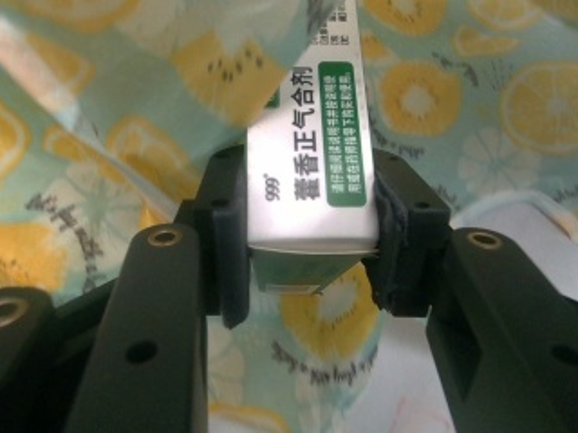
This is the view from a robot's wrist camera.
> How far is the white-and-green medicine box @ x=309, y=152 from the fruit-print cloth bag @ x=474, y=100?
Roughly 16.9 centimetres
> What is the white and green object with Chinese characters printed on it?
A medicine box
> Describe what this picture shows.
A black robotic gripper holds a white and green box with Chinese writing, surrounded by light blue-green fabric printed with yellow and orange fruit slices.
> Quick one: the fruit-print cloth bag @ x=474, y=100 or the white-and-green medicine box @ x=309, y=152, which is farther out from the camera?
The fruit-print cloth bag
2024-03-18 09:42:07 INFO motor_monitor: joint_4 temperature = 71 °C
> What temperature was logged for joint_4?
71 °C
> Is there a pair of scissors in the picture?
No, there are no scissors in view.
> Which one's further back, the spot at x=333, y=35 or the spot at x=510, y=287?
The spot at x=333, y=35
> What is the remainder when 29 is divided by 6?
The remainder is 5.
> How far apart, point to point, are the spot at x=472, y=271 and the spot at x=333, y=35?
Roughly 5.7 centimetres
